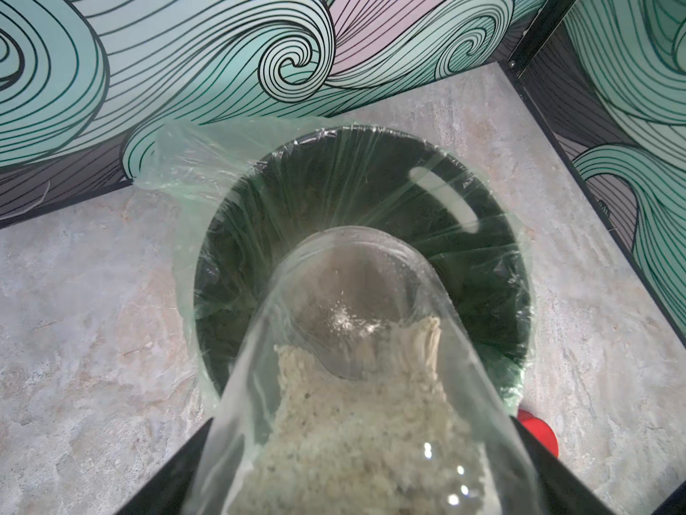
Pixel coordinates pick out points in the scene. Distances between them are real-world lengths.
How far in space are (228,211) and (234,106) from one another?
31.2 centimetres

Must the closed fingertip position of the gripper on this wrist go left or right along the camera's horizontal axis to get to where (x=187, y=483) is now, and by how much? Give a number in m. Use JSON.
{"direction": "left", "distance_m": 0.043}

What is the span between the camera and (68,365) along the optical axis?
0.365 meters

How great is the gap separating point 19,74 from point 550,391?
71.8 cm

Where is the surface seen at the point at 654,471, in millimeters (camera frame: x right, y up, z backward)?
(448, -287, -383)

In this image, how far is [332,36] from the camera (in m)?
0.396

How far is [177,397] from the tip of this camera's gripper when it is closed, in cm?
35.8

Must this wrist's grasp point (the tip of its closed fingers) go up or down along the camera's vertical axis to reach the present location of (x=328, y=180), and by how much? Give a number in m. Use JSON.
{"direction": "up", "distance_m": 0.106}

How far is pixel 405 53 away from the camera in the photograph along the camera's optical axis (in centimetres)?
46.9

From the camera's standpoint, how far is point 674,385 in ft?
1.379

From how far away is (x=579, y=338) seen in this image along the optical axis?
426 millimetres

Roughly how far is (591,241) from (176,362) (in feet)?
2.171

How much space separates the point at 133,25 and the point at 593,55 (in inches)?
26.46

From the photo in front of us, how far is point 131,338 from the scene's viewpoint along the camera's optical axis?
379 mm

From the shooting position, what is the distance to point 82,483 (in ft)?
1.097

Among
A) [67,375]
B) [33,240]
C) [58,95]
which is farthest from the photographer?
[33,240]

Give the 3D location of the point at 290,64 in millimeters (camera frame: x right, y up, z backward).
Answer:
(-71, 248, -406)

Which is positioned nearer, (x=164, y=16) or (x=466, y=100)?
(x=164, y=16)

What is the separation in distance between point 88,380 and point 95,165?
0.863ft

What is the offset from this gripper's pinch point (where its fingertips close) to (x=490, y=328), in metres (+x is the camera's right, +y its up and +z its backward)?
(0.095, 0.007, -0.095)

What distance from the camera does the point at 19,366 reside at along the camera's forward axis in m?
0.362

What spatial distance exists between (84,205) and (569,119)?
83.4 centimetres

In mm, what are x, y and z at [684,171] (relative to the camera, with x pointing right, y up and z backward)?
(545, 128, -432)

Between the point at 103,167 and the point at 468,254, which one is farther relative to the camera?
the point at 103,167

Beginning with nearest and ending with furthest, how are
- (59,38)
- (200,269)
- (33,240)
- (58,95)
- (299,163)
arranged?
(200,269), (299,163), (59,38), (58,95), (33,240)

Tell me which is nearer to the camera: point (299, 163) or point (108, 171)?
point (299, 163)

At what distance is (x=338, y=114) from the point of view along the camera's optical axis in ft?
1.692
